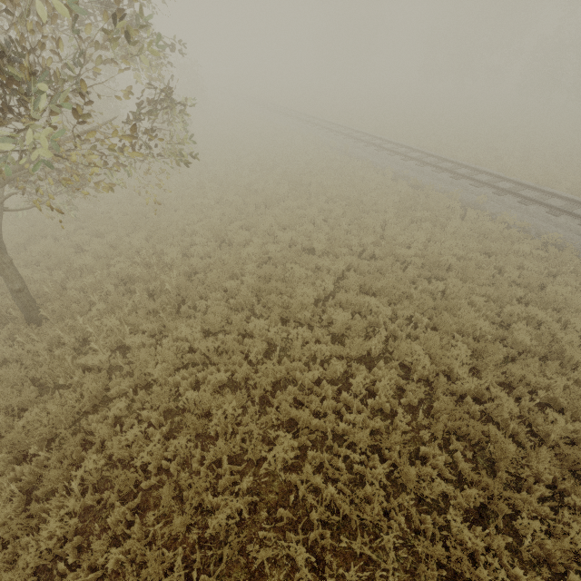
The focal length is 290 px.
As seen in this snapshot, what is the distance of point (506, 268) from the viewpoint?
9.91 metres

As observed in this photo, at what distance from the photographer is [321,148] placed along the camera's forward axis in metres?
21.2

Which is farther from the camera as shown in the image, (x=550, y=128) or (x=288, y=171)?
(x=550, y=128)

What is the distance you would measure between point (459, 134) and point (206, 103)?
26.1 meters

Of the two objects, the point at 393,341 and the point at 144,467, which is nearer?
the point at 144,467

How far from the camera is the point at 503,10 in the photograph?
34.4 metres

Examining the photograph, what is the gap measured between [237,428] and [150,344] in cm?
340

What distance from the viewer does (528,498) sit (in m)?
4.97

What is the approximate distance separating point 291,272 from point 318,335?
106 inches

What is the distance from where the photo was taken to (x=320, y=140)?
22.5 m

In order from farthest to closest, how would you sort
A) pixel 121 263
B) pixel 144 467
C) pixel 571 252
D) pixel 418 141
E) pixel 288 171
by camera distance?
pixel 418 141 → pixel 288 171 → pixel 571 252 → pixel 121 263 → pixel 144 467

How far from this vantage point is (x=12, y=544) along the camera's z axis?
4.55 metres

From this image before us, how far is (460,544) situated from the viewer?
469cm

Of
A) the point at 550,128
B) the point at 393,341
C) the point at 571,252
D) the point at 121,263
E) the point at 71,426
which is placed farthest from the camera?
the point at 550,128

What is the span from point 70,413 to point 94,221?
28.4 feet

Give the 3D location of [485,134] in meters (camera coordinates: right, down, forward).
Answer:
(16.45, -13.16, 24.55)

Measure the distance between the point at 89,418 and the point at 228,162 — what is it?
16597 millimetres

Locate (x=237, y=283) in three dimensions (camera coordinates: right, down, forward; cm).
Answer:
(-179, -23, 977)

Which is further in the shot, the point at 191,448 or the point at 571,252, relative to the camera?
the point at 571,252

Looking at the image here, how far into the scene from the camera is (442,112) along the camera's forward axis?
32.3 m

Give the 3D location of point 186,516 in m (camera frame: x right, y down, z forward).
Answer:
(-1.68, 3.66, 4.70)
